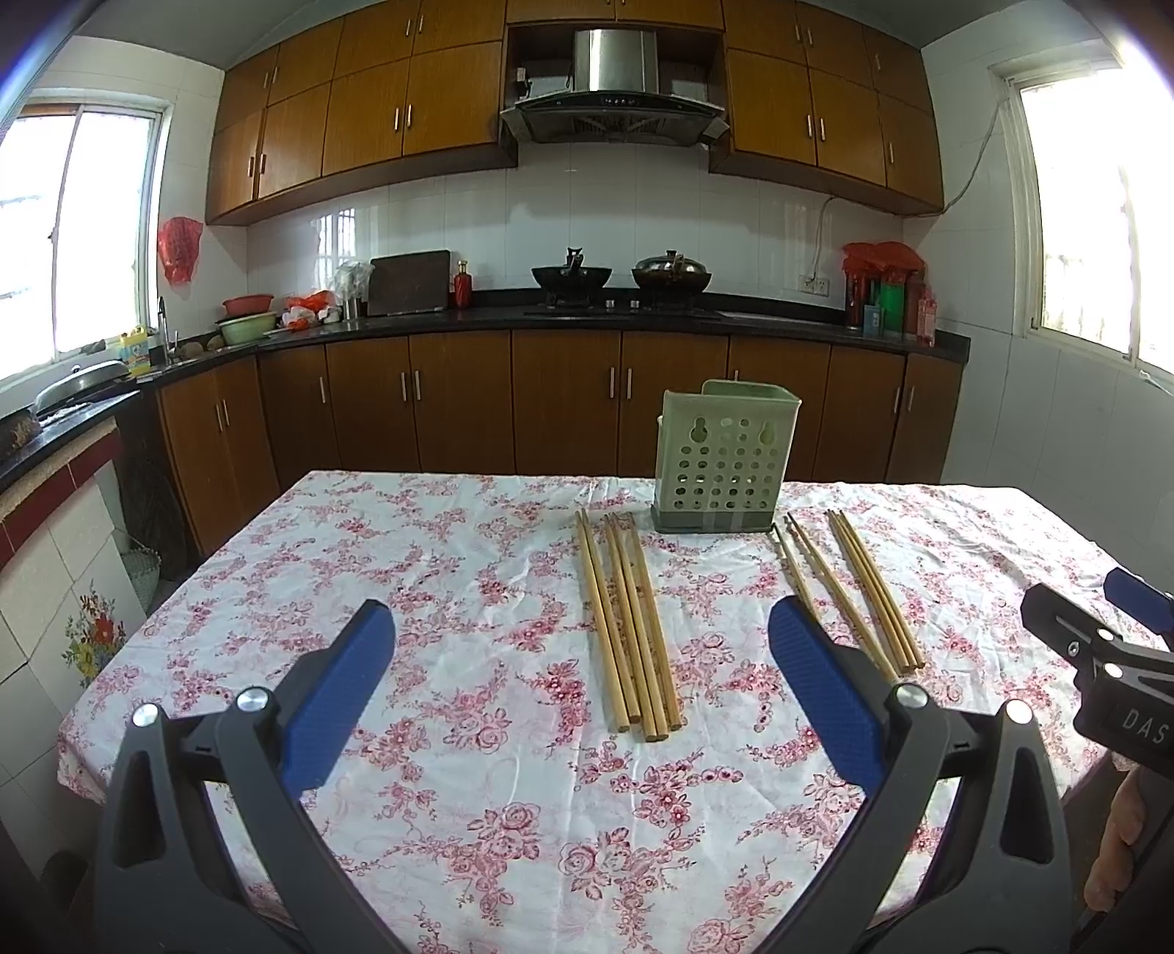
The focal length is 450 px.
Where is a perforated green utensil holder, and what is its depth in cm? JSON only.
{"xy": [723, 445], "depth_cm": 39.7}
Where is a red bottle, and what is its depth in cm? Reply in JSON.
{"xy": [462, 282], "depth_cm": 180.7}
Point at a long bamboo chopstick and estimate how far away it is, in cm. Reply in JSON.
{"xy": [813, 555], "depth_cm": 38.8}
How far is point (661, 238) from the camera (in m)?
1.785
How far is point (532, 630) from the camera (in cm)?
30.7
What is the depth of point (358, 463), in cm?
163.8
